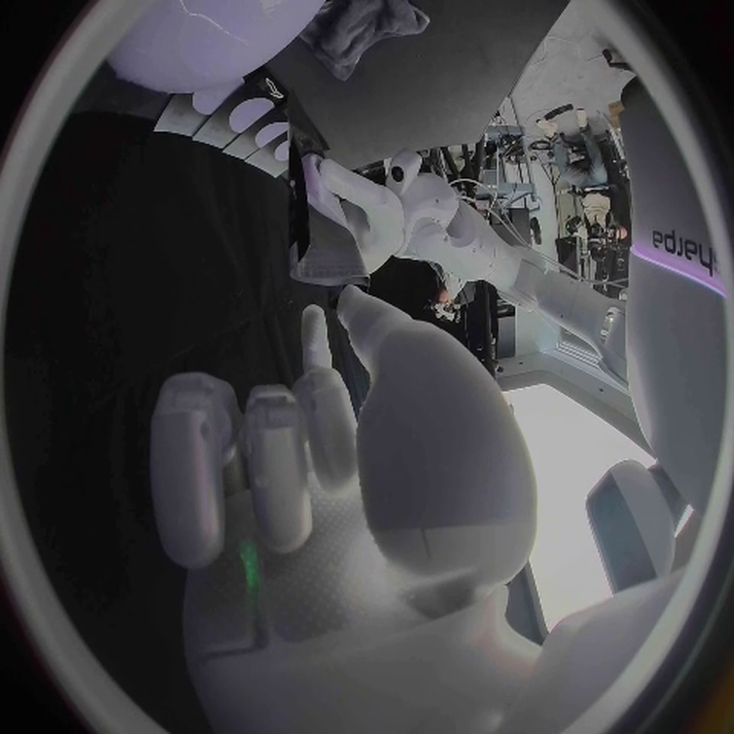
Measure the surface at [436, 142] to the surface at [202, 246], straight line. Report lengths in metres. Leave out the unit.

0.807

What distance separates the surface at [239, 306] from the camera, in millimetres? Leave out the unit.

737

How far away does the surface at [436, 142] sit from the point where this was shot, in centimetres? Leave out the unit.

45.8

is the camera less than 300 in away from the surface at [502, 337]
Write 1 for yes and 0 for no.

1

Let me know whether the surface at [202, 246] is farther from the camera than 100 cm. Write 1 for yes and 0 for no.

0

